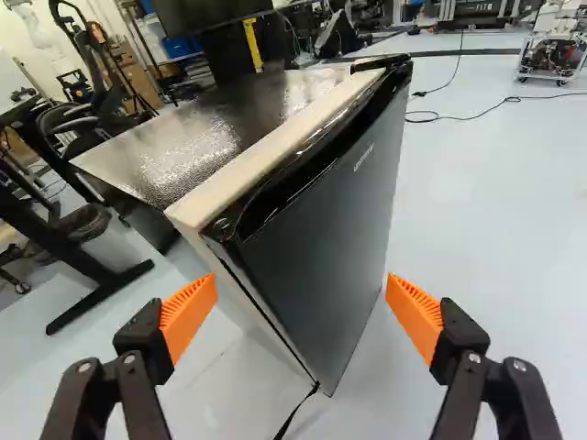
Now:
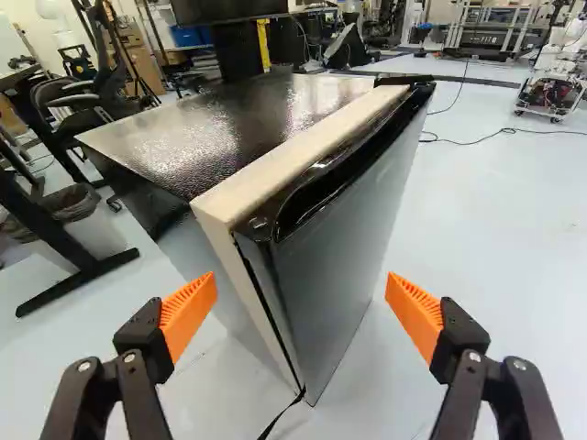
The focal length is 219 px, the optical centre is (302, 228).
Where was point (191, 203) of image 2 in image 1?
[164, 212]
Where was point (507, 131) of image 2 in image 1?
[512, 100]
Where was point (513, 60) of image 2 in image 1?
[512, 26]
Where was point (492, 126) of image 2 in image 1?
[495, 97]
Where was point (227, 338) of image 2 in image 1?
[243, 338]
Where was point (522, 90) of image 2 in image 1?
[523, 55]
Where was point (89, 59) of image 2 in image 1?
[87, 82]
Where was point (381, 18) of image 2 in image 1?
[369, 0]
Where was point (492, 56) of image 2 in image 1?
[490, 24]
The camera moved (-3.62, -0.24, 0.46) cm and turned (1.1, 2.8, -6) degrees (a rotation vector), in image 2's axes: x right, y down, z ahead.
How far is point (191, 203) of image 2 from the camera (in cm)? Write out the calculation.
In image 1: (164, 212)
Lens distortion: small
Corrected for the turn = (164, 212) rotated by (-1.1, -2.8, 6) degrees = (151, 200)
Shift in x = 151 - 191 = -40 px
Pixels from centre = 151 - 302 = -151 px
Depth = (focal length · move right - pixels from centre · move ahead) / shift = (219 · (-3.62) - (-151) · 0.46) / (-40) = (-792.78 - (-69.46)) / (-40) = -723.32 / (-40) = 18.1 cm
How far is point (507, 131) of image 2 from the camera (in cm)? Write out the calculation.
In image 1: (512, 100)
Lens distortion: too large to triangulate
Depth by eye ≈ 202.4 cm
